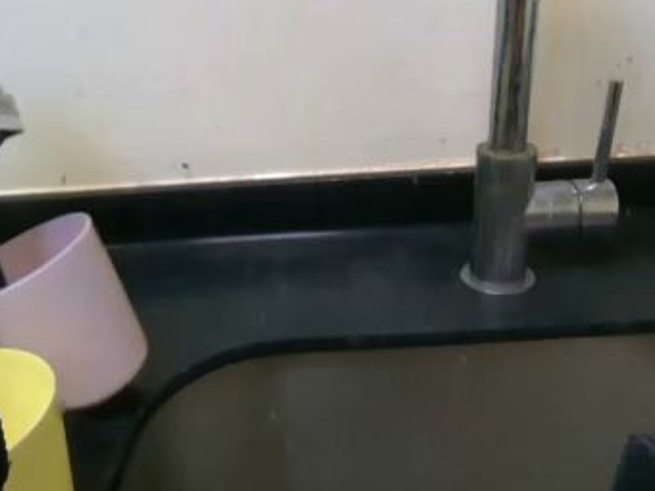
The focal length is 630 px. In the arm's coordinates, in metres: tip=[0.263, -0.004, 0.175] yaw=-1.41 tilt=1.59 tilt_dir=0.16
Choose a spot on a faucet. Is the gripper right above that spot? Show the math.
Faucet: pixel (521, 72)
Going straight down, the gripper lands: below the image
Error right in the image ≈ 0.115 m
Error up in the image ≈ 0.296 m
Image right, in the arm's axes = (cos(yaw), sin(yaw)) = (cos(-1.41), sin(-1.41)) = (0.160, -0.987)
Image up, in the arm's axes = (-sin(yaw), cos(yaw)) = (0.987, 0.160)
Move = error right × image right + error up × image up = 0.115 × (0.160, -0.987) + 0.296 × (0.987, 0.160) = (0.311, -0.066) m
New position = tip + move = (0.263, -0.004) + (0.311, -0.066) = (0.574, -0.070) m
Length of the move = √(0.311² + (-0.066)²) = 0.318 m
Lined up (within 0.02 m)? 0.318 ≥ 0.02, so no
